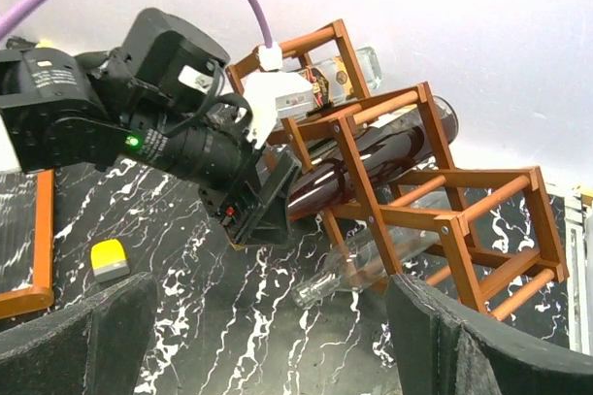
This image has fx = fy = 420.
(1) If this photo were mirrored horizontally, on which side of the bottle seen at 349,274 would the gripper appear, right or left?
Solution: right
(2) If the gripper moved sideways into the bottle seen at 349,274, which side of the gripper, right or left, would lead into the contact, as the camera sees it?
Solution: right
